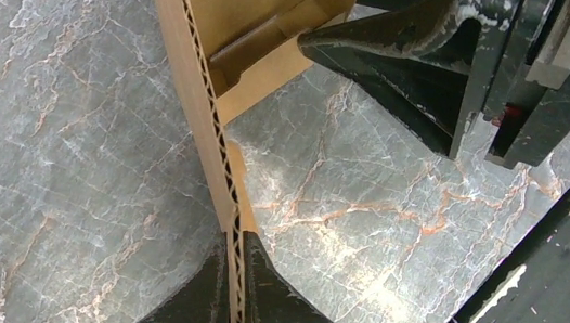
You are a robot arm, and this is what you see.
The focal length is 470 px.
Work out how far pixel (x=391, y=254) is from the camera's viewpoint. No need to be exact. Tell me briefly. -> Roughly 237 mm from the viewpoint.
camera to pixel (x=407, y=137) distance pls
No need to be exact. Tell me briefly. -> It's 244 mm away.
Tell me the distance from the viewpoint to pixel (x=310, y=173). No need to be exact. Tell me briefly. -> 229 mm.
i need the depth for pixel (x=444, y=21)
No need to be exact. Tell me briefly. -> Approximately 110 mm.
